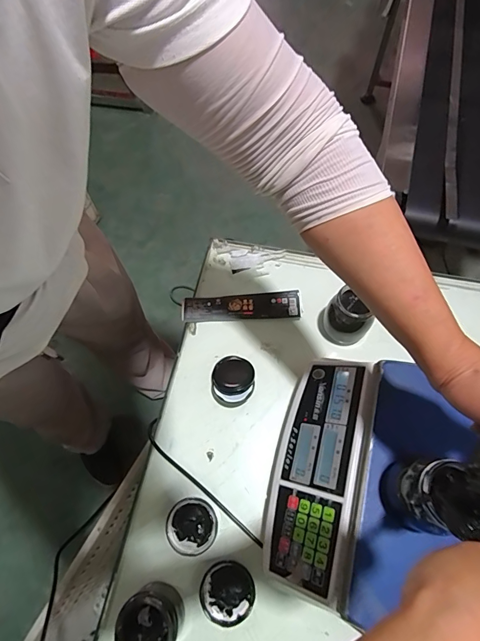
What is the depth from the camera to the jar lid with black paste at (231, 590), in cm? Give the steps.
Opposite edges: (227, 560), (227, 628)
Physical size across the line of sight ≈ 8.0 cm
Apparent size = 628 − 560 = 68 px
Focal length ≈ 380 px
Depth = focal length × physical size ÷ apparent size = 380 × 8.0 ÷ 68 = 44.7 cm
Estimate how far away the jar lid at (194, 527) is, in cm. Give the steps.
Opposite edges: (191, 498), (191, 556)
Physical size across the line of sight ≈ 7.4 cm
Apparent size = 556 − 498 = 58 px
Depth = focal length × physical size ÷ apparent size = 380 × 7.4 ÷ 58 = 48.5 cm
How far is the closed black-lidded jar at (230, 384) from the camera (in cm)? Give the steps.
Opposite edges: (233, 355), (233, 407)
Physical size across the line of sight ≈ 7.4 cm
Apparent size = 407 − 355 = 52 px
Depth = focal length × physical size ÷ apparent size = 380 × 7.4 ÷ 52 = 54.1 cm
